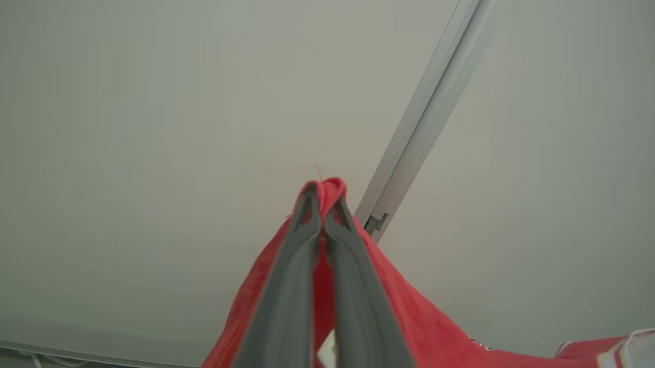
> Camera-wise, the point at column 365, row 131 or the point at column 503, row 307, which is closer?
The point at column 365, row 131
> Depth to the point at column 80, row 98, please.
Roughly 29.7 cm
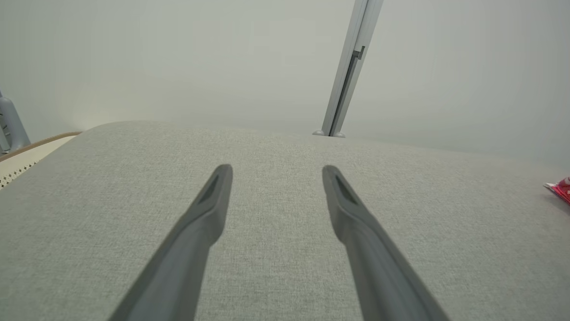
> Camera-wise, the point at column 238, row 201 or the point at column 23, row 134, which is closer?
The point at column 238, row 201
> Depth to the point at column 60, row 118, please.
Roughly 73.1 cm
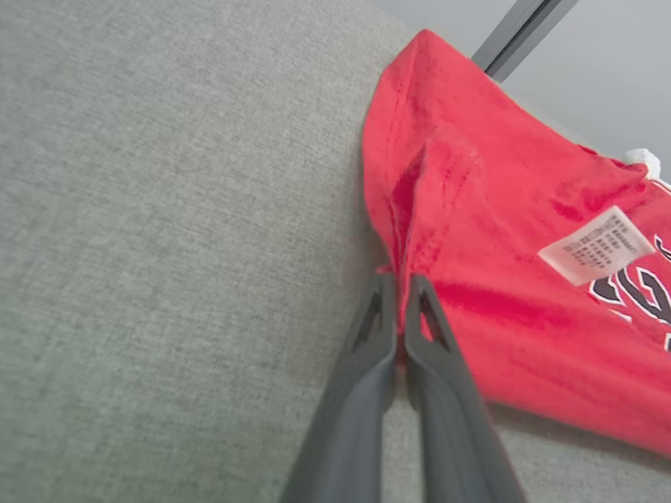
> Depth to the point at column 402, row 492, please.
Roughly 12.3 cm
